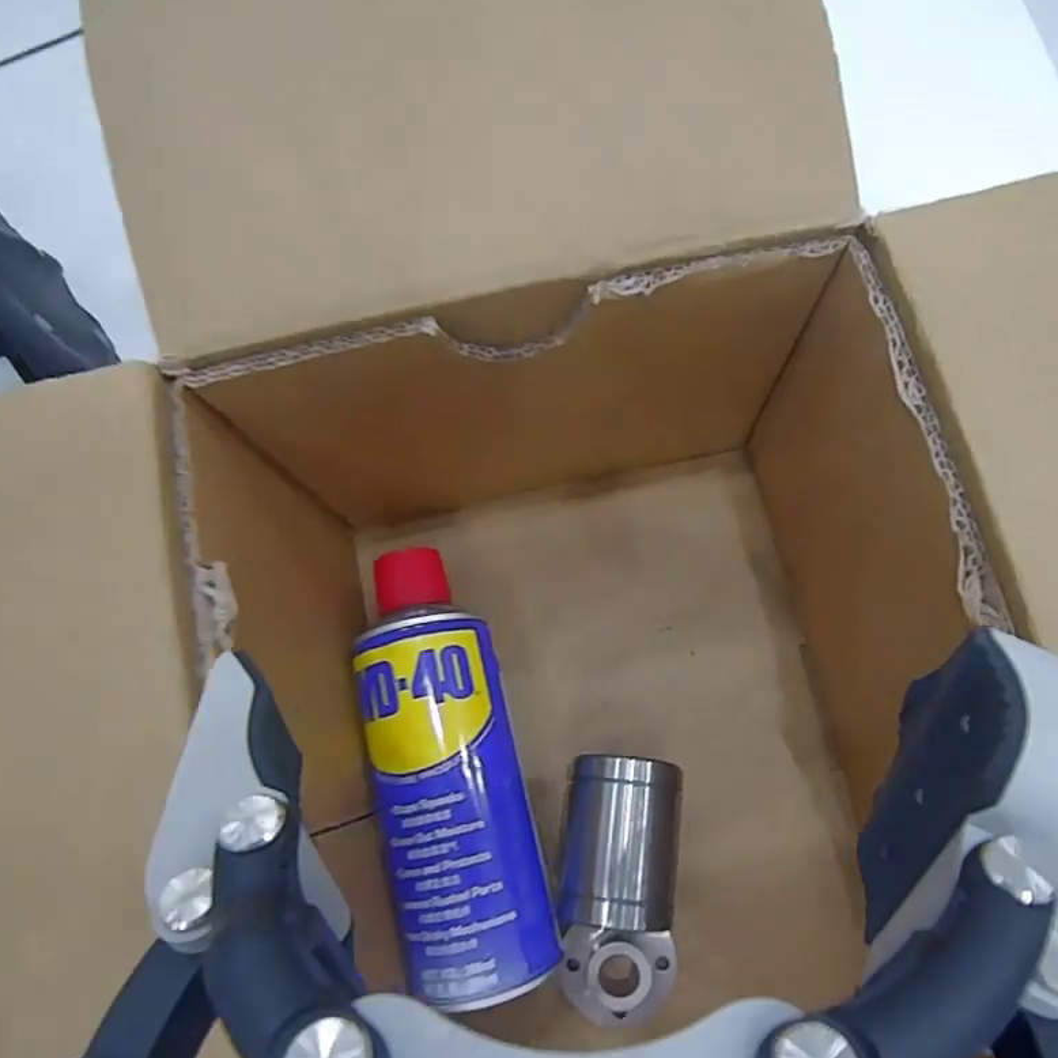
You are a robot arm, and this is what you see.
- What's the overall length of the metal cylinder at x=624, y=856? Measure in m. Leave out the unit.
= 0.121
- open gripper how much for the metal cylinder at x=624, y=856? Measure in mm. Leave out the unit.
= 50
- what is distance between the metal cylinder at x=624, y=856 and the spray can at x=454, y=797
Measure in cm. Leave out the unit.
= 7.4
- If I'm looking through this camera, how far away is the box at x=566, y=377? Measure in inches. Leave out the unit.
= 9.9
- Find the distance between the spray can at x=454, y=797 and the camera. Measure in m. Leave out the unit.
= 0.262
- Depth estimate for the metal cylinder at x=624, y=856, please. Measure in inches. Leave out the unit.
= 10.7
